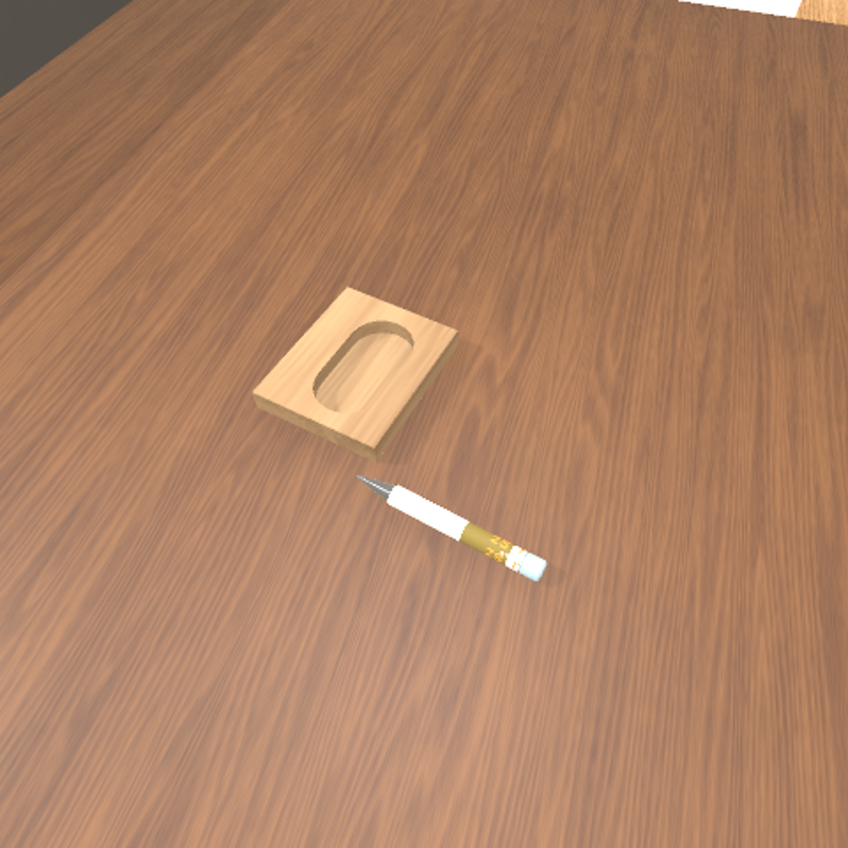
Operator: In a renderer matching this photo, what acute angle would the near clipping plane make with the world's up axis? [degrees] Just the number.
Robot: 55
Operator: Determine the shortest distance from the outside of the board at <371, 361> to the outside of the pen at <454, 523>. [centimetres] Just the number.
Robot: 1.3
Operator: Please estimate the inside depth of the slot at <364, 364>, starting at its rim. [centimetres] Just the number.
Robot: 1.0
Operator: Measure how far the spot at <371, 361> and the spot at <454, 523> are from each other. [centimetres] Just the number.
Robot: 11.6
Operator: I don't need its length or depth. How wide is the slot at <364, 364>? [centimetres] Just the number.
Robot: 3.8
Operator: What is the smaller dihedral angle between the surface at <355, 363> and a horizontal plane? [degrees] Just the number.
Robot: 1
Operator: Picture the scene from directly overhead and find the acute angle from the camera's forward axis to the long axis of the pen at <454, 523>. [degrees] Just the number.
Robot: 57
